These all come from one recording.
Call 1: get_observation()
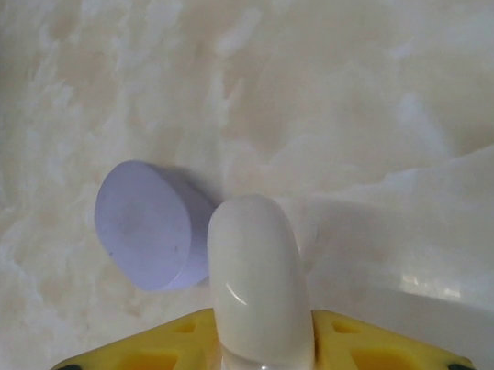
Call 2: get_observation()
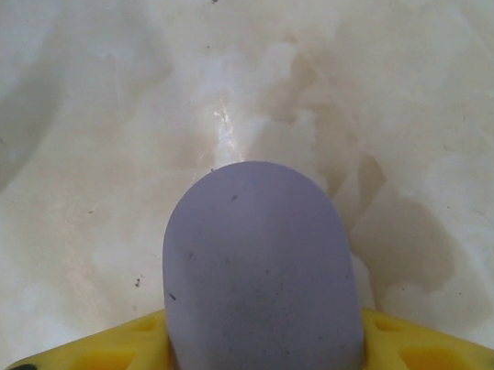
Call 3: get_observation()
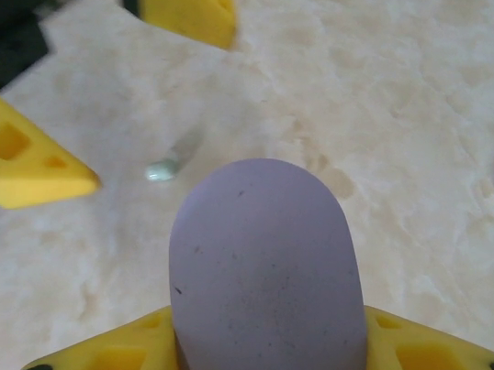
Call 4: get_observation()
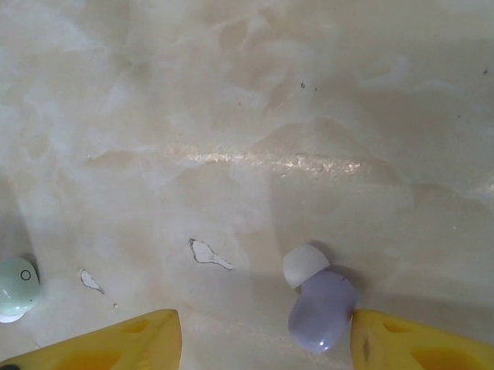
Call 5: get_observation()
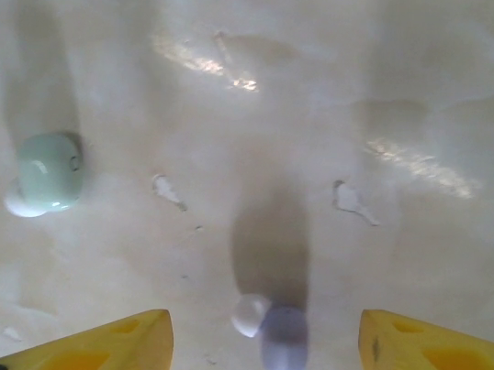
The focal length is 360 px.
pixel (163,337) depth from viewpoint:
0.086 m.
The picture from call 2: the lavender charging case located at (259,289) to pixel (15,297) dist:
0.077 m.
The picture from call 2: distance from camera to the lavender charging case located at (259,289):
0.072 m.
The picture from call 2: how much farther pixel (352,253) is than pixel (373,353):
0.028 m.
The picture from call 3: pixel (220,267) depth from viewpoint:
0.074 m.
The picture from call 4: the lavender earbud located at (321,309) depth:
0.092 m.
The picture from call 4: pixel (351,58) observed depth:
0.093 m.
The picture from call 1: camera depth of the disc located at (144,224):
0.136 m.
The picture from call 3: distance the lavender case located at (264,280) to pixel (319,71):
0.265 m.
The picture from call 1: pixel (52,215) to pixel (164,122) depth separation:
0.040 m.
